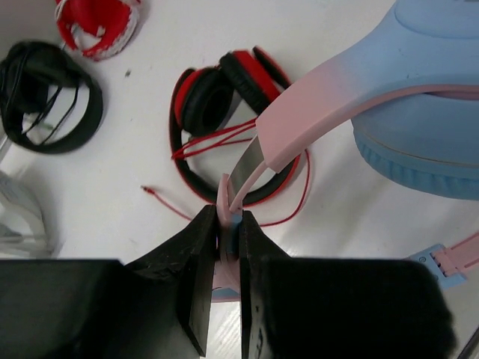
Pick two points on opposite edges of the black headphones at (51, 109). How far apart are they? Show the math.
Real span ≈ 16.9 cm
Edges: (51, 44), (51, 153)
Apparent span = 153 − 44 = 109 px
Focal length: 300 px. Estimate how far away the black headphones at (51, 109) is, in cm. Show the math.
Distance = focal length × real span / apparent span = 300 × 16.9 / 109 = 46.5 cm
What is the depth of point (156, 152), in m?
0.427
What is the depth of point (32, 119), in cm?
49.5
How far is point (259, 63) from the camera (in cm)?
31.9
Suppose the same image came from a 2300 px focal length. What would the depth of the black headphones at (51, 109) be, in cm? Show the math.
Distance = focal length × real span / apparent span = 2300 × 16.9 / 109 = 356.6 cm
